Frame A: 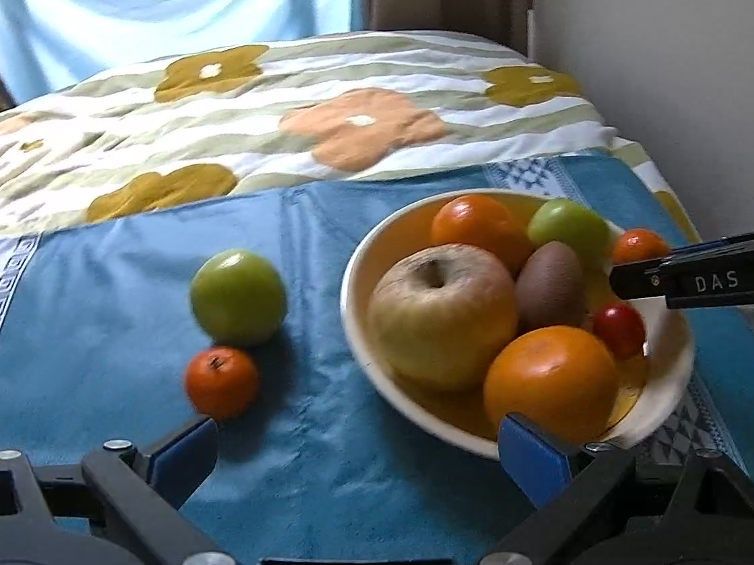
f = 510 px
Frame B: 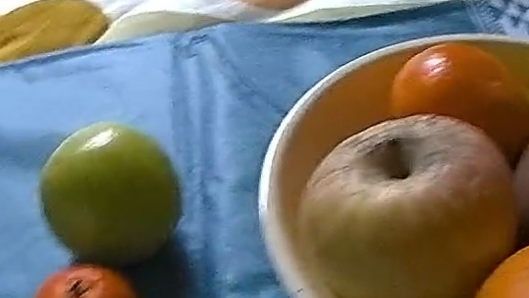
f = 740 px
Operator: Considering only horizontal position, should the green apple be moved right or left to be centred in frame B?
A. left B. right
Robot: B
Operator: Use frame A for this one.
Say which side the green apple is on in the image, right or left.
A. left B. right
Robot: A
